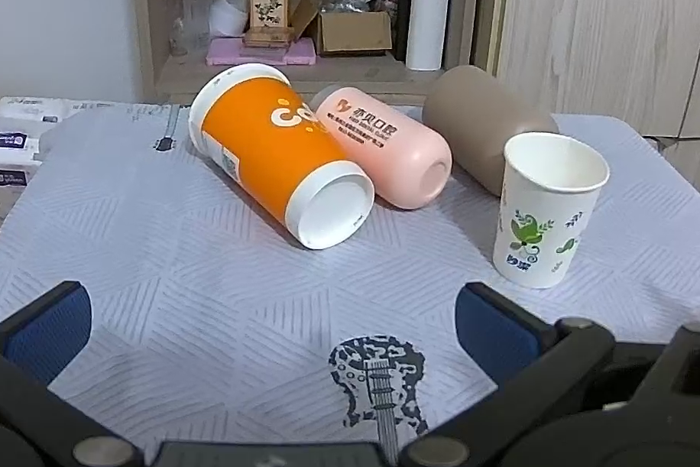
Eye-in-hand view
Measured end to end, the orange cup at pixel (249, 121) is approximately 153 millimeters.
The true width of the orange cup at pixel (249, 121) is 67 millimeters.
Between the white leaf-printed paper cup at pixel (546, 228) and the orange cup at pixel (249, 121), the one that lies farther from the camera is the orange cup.
